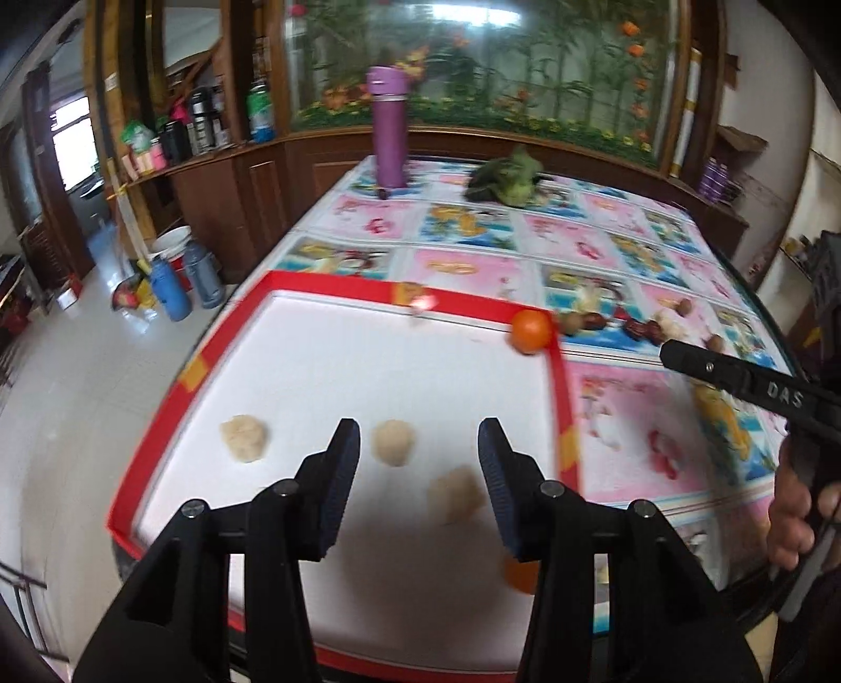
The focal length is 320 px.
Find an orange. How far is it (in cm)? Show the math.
Pixel: (532, 331)
Endpoints: (530, 354), (534, 310)
Apparent span = √((534 - 530)² + (354 - 310)²) = 44 px
Physical span ≈ 3.5 cm
Depth = focal length · physical span / apparent span = 320 · 3.5 / 44 = 25.5 cm
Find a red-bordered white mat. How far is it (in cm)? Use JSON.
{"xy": [326, 368], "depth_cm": 23.4}
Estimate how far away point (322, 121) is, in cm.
112.6
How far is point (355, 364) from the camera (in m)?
0.238
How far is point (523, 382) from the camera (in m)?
0.237
